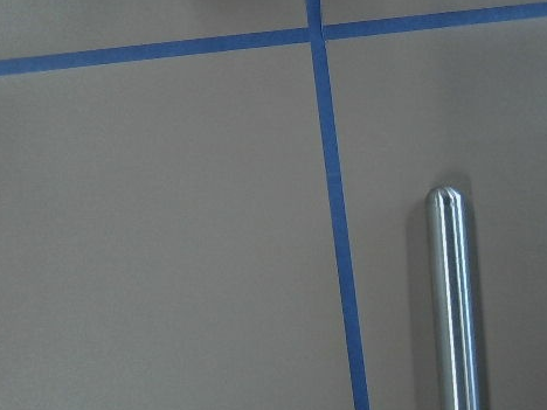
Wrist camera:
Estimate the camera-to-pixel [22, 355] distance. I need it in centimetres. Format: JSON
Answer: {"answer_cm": 36.4}
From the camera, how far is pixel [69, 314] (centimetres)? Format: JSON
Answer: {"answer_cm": 36.3}
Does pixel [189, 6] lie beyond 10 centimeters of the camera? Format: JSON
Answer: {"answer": true}
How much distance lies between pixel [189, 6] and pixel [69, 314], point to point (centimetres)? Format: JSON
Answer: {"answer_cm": 21.5}
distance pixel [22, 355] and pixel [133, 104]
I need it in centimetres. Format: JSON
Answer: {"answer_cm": 17.8}
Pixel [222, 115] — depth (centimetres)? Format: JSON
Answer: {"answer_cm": 35.9}
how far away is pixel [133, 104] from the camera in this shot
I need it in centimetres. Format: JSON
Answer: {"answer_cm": 36.0}
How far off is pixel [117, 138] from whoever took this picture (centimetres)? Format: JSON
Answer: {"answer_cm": 36.1}
